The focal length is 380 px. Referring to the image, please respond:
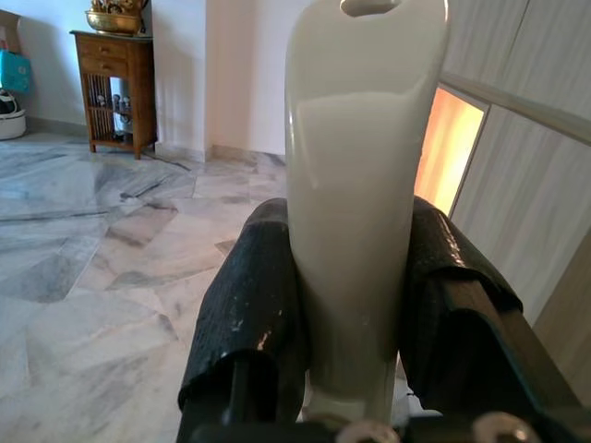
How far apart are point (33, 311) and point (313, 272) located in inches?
53.43

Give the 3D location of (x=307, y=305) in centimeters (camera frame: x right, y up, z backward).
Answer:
(0.2, -1.6, -6.7)

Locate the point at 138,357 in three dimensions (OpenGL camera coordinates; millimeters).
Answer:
(-428, -386, -1023)

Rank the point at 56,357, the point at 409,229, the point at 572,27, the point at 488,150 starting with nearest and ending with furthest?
1. the point at 409,229
2. the point at 572,27
3. the point at 488,150
4. the point at 56,357

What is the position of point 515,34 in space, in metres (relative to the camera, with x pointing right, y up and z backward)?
(0.459, 0.379, -0.777)

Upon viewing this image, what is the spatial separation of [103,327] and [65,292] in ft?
0.755

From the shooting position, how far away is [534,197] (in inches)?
23.23

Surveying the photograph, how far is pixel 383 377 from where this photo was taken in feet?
0.235

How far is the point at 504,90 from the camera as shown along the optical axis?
77.2cm

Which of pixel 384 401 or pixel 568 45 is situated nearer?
pixel 384 401

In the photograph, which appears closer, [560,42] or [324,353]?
[324,353]

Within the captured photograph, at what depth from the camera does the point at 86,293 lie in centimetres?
122.4

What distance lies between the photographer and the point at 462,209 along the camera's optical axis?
33.54 inches

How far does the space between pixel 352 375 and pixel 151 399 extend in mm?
1016

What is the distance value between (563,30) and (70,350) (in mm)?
1311

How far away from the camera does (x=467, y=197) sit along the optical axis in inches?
32.80

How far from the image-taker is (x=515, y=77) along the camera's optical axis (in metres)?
0.742

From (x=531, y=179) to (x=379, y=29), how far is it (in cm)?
66.2

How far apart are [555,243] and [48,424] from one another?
3.481 feet

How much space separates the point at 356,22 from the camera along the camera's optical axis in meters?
0.062

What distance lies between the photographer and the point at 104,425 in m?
0.850

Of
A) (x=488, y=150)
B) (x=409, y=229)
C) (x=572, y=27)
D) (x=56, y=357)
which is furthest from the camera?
(x=56, y=357)

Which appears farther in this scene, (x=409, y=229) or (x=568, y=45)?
(x=568, y=45)
